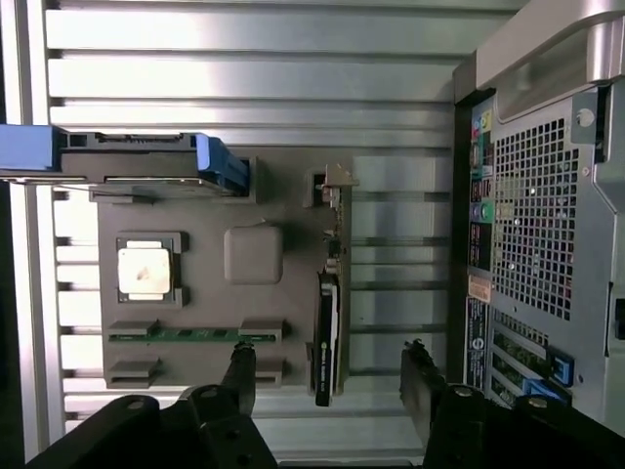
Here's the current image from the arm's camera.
Next, the distance between the point at column 494, row 387 and the gpu located at column 328, row 327. (in cm) -> approx. 16.6 cm
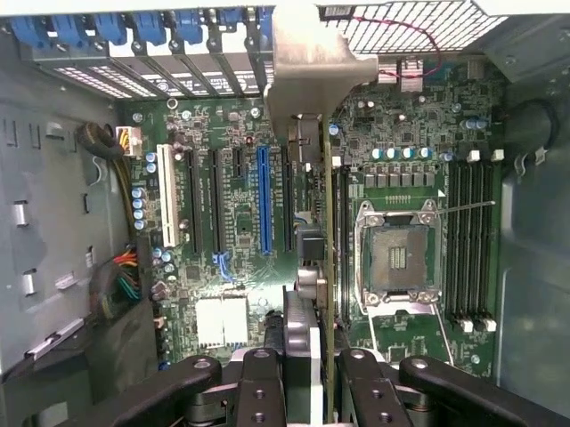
Next, the distance between the case located at column 54, row 178 and the board located at column 240, row 231. (in cm) -> approx. 14.4 cm
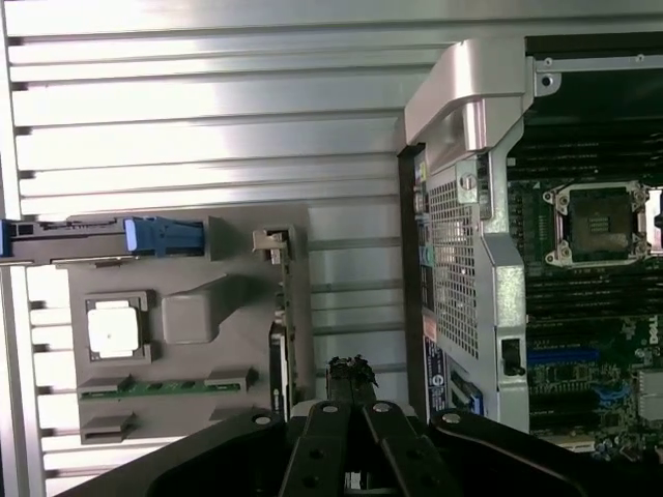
Next, the distance between the point at column 63, row 467 and the gpu located at column 278, row 357. (in cm) -> approx. 26.0 cm
